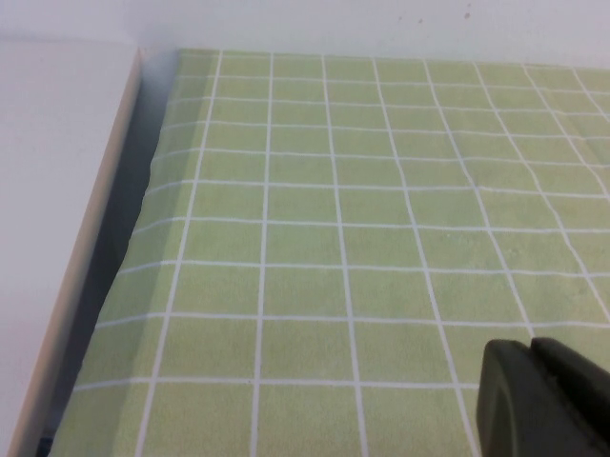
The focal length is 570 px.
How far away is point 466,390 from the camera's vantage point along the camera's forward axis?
297mm

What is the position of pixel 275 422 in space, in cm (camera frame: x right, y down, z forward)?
(-1.2, 8.9, 27.6)

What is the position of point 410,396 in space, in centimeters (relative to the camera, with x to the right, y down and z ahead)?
(5.5, 8.1, 29.2)

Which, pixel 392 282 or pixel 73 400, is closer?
pixel 73 400

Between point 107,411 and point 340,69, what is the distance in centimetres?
41.9

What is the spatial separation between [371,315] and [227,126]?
23.0cm

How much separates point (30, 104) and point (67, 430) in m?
0.324

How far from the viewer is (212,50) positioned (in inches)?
23.38

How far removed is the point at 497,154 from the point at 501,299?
0.169 m

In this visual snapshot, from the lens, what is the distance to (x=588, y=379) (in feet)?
0.301

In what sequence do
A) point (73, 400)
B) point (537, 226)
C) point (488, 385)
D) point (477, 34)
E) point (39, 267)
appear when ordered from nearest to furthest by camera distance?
point (488, 385), point (73, 400), point (39, 267), point (537, 226), point (477, 34)

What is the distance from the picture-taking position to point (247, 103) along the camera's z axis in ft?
1.694

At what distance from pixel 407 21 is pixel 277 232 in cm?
32.2

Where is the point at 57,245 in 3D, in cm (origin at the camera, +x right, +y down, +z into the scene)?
(-15.2, 0.6, 36.3)

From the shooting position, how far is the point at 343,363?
305mm

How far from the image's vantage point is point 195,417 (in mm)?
275

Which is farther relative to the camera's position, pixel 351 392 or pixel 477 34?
pixel 477 34

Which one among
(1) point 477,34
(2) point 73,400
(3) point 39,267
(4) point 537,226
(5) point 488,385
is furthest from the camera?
(1) point 477,34

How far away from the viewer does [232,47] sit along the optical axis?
0.594 metres

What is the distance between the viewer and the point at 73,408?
27.5 centimetres

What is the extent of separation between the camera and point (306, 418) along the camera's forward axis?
0.915 feet

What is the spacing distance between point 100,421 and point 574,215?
34.0 centimetres

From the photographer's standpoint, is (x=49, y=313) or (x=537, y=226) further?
(x=537, y=226)
